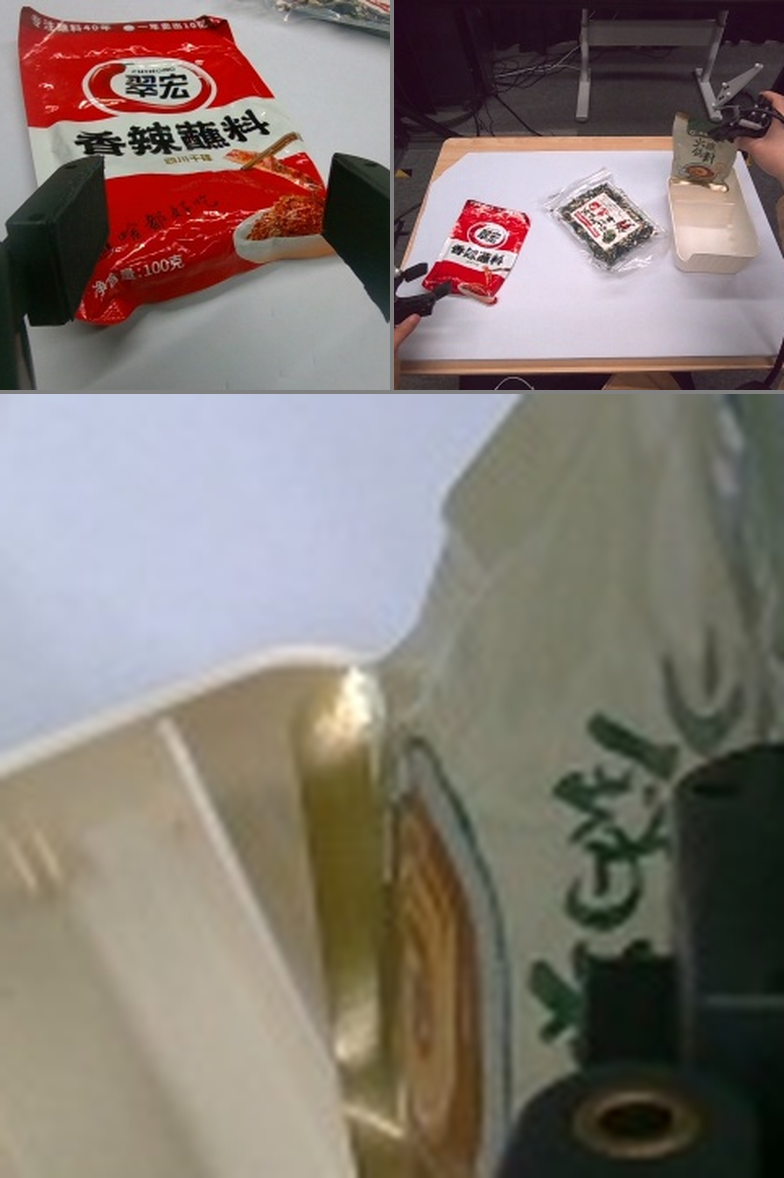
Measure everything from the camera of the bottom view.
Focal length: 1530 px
- How far is the spot at (x=528, y=1152) away from the spot at (x=318, y=523)? Use millimeters.
= 245
- What's the spatial distance between the spot at (x=178, y=452) and the spot at (x=80, y=845)? Use millimeters.
= 79
- Along the viewing direction, how far away is the spot at (x=80, y=845)? Use millimeters.
= 276
- How far are the spot at (x=109, y=503) and the spot at (x=38, y=823) from each other? Use millimeters.
= 69
- Report the depth value at the spot at (x=318, y=523). Use millimeters.
= 303
- please estimate depth for the spot at (x=528, y=1152)
Use millimeters.
= 68
- How far away from the viewer does the spot at (x=38, y=823) sit? Use millimeters.
= 261
- What's the camera depth reading for the spot at (x=178, y=452)? Use millimeters.
= 301
